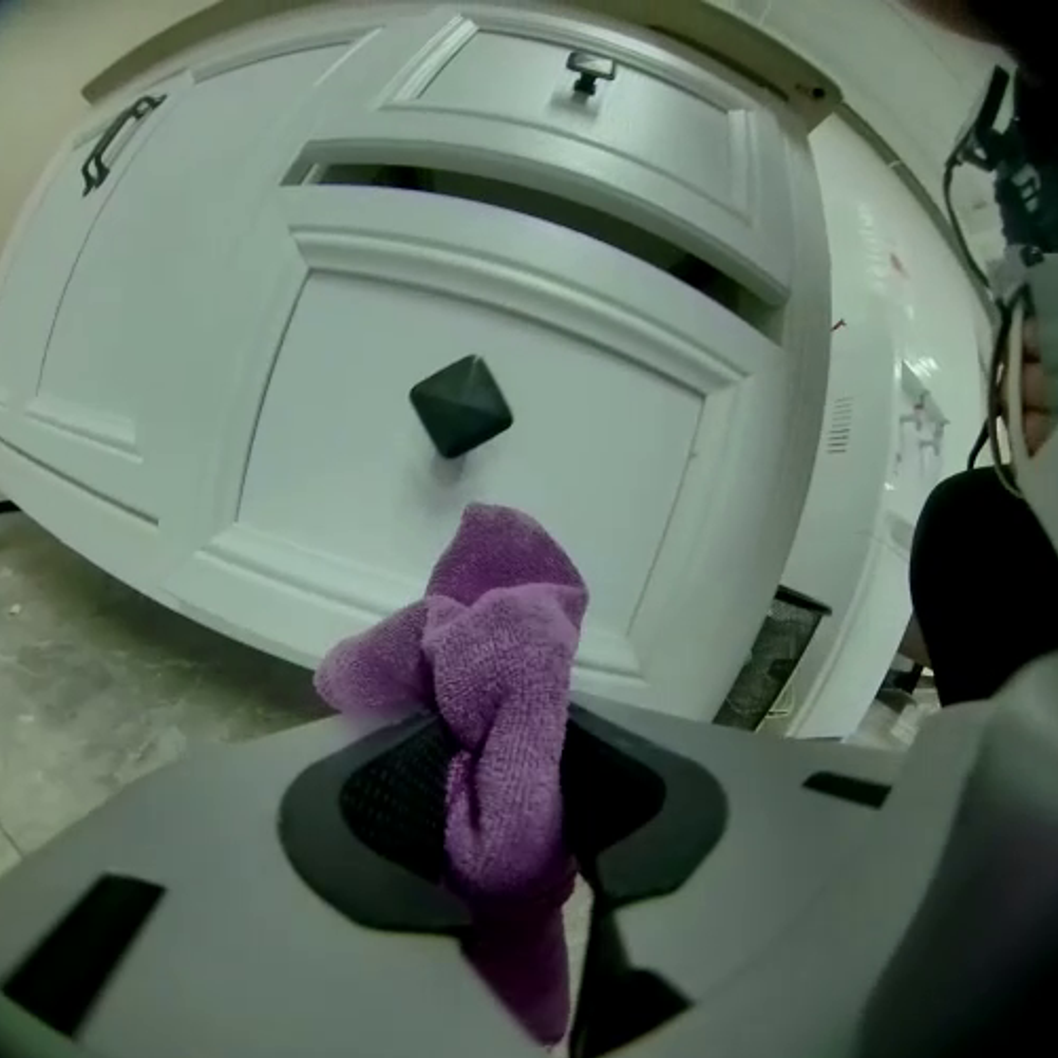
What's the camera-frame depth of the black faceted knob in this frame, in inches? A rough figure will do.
About 4 inches.
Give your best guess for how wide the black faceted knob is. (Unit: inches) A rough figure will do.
About 1 inch.
